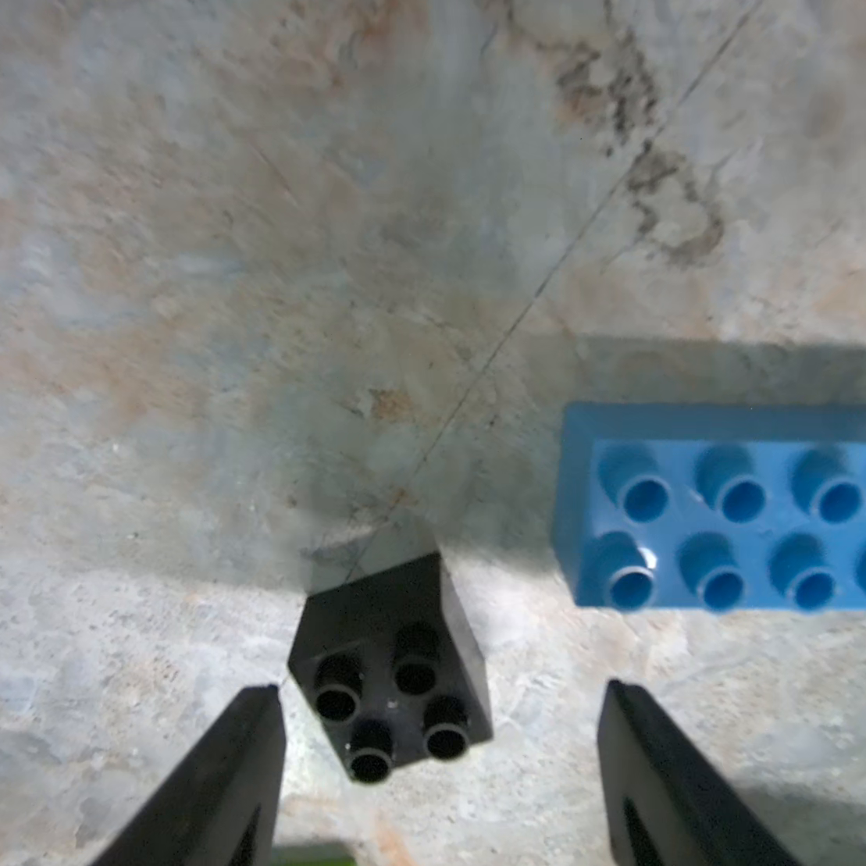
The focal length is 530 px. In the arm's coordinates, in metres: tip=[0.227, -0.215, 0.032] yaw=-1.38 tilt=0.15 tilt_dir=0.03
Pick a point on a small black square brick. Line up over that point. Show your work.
Small black square brick: at (390, 666)
Where the gripper would land: (437, 701)
Offset right in the picture: about -0.008 m
Offset up in the picture: about 0.005 m
Picture right, in the arm's axes = (cos(yaw), sin(yaw)) = (cos(-1.38), sin(-1.38)) = (0.190, -0.982)
Picture up, in the arm's axes = (-sin(yaw), cos(yaw)) = (0.982, 0.190)
Move = offset right * picture right + offset up * picture up = -0.008 * (0.190, -0.982) + 0.005 * (0.982, 0.190) = (0.003, 0.009) m
New position = tip + move = (0.227, -0.215) + (0.003, 0.009) = (0.230, -0.206) m
Length of the move = sqrt(0.003^2 + 0.009^2) = 0.009 m
Lined up to begin with (within 0.02 m)? 0.009 < 0.02, so yes
